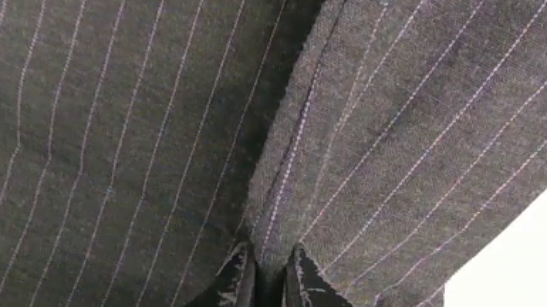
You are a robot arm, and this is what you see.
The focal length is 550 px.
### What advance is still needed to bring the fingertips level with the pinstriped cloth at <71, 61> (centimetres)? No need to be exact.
6cm

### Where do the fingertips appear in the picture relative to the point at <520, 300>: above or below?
Above

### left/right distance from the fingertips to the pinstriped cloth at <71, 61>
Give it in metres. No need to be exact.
Left by 0.06m

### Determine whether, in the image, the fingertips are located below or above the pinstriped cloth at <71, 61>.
Below

